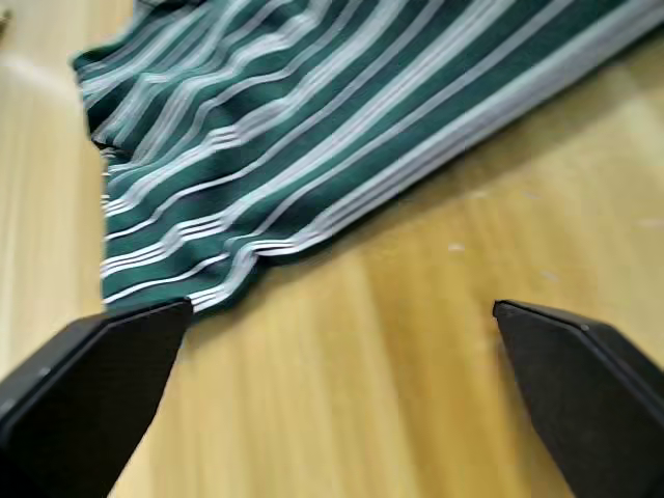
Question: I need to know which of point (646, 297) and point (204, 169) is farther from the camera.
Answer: point (204, 169)

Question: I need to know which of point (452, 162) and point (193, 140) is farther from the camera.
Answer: point (193, 140)

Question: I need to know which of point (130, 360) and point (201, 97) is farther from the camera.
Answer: point (201, 97)

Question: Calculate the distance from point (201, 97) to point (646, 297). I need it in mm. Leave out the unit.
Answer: 210

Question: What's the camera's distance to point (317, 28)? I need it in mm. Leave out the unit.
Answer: 156

